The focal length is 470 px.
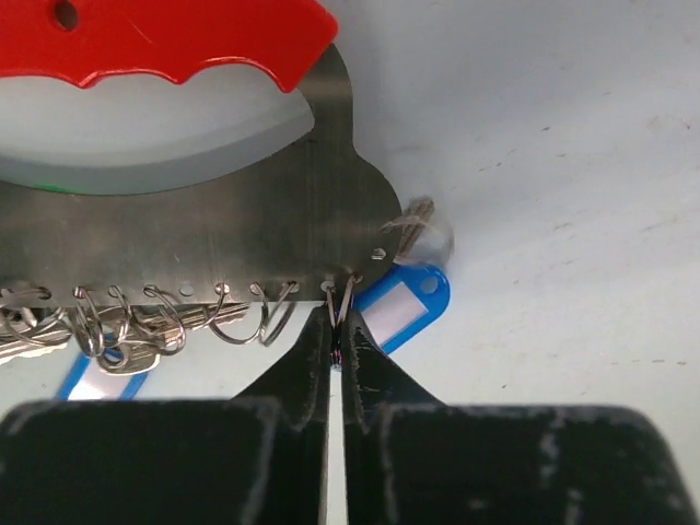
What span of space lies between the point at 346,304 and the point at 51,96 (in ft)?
0.313

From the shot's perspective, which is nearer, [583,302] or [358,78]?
[358,78]

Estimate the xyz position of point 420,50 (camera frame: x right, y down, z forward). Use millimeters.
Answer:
(18, -54, 120)

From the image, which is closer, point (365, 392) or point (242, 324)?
point (365, 392)

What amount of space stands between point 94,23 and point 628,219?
0.160 metres

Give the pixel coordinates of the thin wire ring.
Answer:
(349, 290)

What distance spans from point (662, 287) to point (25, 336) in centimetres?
21.4

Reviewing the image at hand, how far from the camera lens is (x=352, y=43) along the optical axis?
11.7 cm

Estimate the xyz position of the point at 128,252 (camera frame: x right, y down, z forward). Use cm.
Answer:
(-6.3, -0.3, 13.2)

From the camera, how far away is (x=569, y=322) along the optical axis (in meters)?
0.173

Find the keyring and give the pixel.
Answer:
[170,316]

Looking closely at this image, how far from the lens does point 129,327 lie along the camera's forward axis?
14.3 cm

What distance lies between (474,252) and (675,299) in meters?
0.085

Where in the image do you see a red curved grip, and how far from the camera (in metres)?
[94, 44], 0.103 metres

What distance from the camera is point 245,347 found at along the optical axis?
0.155 meters

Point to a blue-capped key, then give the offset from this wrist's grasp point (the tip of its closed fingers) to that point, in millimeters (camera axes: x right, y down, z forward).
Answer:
(404,308), offset (21, -4, 1)

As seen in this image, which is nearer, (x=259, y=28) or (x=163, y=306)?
(x=259, y=28)

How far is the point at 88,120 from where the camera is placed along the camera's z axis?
118 millimetres

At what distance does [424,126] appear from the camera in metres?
0.130

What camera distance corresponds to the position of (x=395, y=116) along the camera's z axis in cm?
12.7

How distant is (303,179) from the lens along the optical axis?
0.128m
